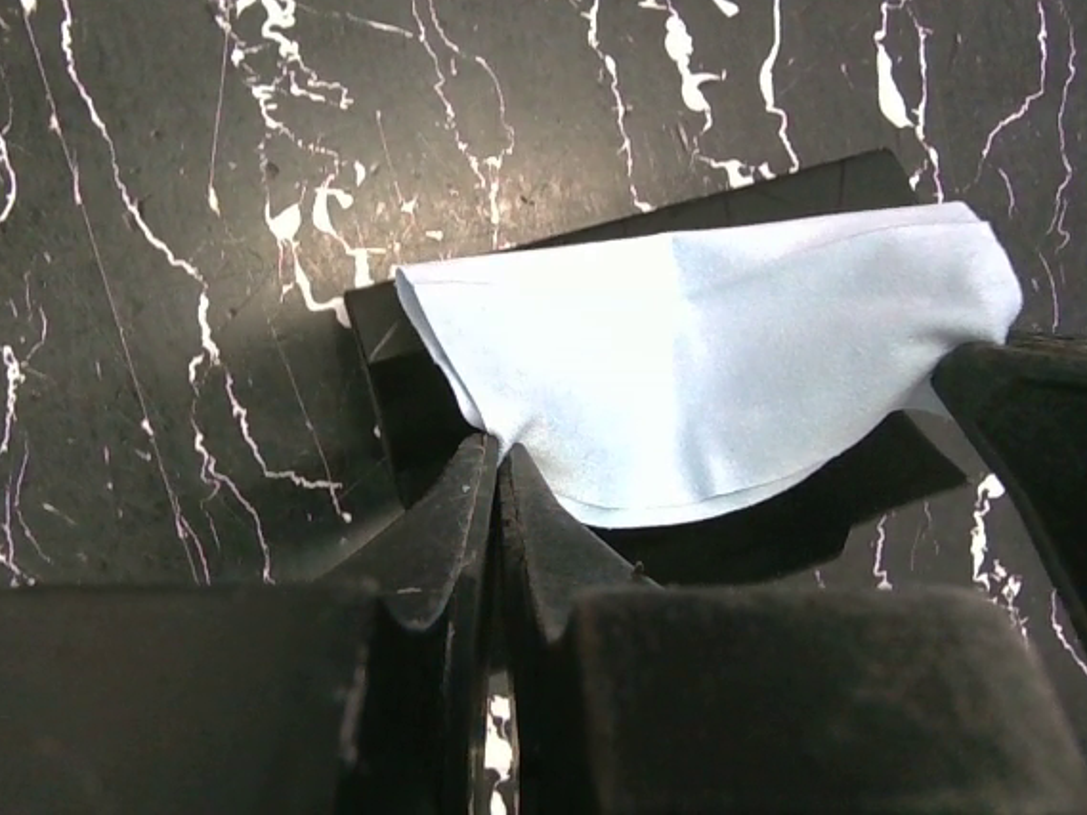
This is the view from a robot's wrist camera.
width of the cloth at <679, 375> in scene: 6 cm
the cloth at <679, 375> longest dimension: 10 cm
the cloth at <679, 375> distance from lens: 16 cm
